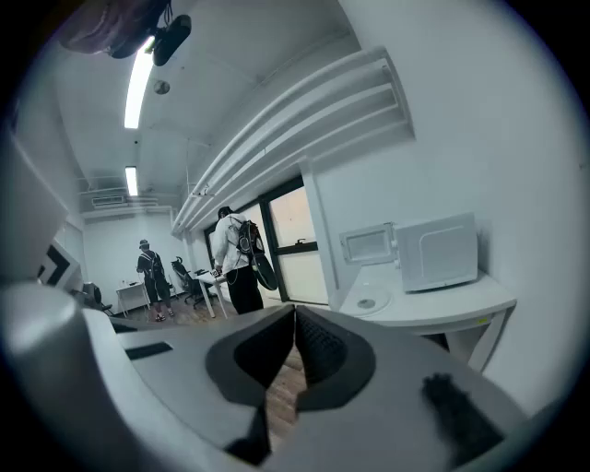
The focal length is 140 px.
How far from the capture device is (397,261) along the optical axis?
1.489 ft

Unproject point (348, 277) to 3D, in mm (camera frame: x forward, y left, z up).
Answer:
(1210, -477, -358)

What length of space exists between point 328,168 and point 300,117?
0.511 m

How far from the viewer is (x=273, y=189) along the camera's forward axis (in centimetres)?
190.7

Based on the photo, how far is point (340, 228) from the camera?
1.205m

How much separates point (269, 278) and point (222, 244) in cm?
62.4

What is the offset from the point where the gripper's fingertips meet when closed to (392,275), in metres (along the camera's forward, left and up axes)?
(0.494, -0.478, -0.127)

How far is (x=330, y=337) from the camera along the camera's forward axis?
0.219ft

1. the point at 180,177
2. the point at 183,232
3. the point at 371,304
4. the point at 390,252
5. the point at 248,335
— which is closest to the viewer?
the point at 248,335

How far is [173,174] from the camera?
2576 millimetres

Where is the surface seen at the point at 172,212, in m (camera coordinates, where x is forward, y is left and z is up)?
(3.363, 3.730, 0.794)

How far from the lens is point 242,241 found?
1458 mm

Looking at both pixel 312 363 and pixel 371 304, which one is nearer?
pixel 312 363

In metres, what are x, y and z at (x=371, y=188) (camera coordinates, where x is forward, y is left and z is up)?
(1.013, -0.598, 0.406)

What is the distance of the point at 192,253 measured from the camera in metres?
3.549

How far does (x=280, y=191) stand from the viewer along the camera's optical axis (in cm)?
184.2

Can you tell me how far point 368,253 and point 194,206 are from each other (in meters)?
2.889

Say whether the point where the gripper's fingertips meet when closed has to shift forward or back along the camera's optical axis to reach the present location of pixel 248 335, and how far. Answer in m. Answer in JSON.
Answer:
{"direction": "back", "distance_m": 0.044}

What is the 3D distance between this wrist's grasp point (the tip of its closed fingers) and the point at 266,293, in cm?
245.1

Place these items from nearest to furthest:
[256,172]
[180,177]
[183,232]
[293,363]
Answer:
[293,363] < [256,172] < [180,177] < [183,232]

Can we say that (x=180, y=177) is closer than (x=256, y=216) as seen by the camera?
No

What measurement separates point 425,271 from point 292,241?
5.242ft

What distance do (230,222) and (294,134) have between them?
1.141m

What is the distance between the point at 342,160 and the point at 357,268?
3.162 ft

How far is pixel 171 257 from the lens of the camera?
3259 millimetres

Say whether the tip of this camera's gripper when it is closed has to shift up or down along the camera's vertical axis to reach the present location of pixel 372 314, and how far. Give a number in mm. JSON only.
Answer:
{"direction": "down", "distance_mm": 192}
